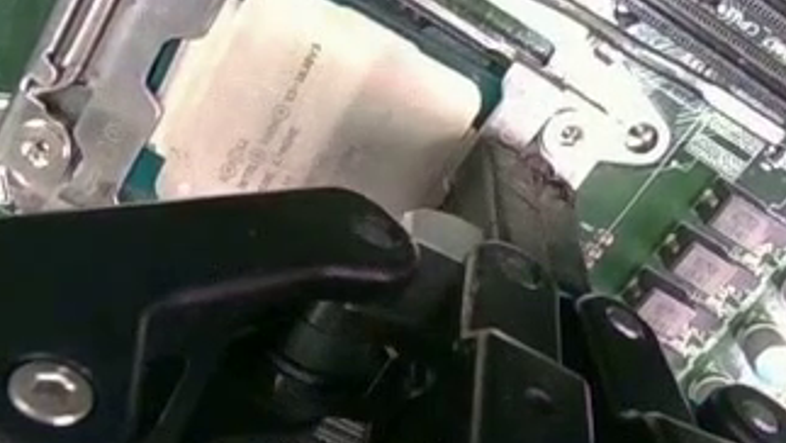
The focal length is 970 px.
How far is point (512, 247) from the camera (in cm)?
13.3
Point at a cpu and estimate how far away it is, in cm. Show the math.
Position in the image: (317, 88)
Edges: (167, 83), (480, 99)
Apparent span = sqrt((480 - 167)^2 + (99 - 83)^2) = 313 px
Real span ≈ 4.8 cm
Distance from the camera = focal length * real span / apparent span = 970 * 4.8 / 313 = 14.9 cm
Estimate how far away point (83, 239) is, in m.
0.087
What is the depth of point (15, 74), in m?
0.153
